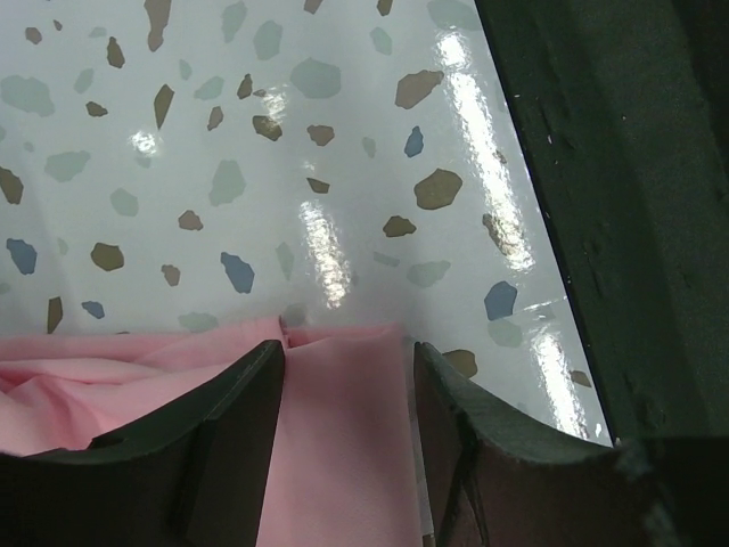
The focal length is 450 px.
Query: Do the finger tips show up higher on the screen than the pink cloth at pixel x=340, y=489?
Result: yes
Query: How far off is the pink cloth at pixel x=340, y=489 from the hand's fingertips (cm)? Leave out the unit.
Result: 6
